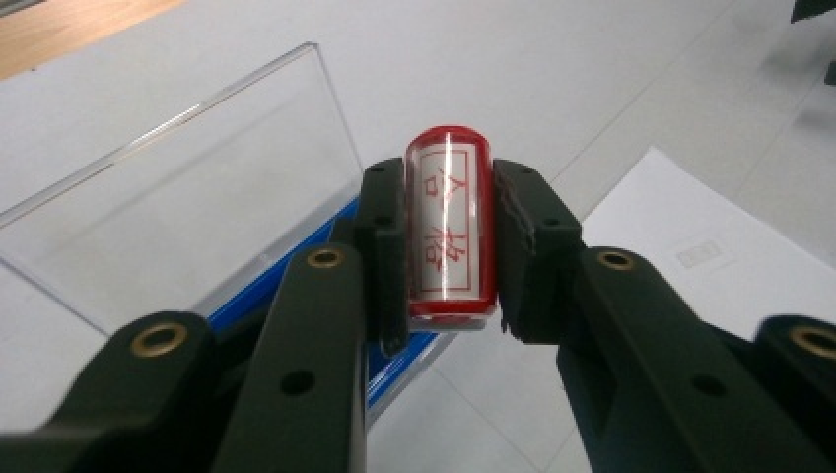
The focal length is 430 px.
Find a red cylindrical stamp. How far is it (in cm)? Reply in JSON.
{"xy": [448, 152], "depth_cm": 10.5}
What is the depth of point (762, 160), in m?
0.297
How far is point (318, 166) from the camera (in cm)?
26.4
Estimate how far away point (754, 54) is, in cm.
35.4
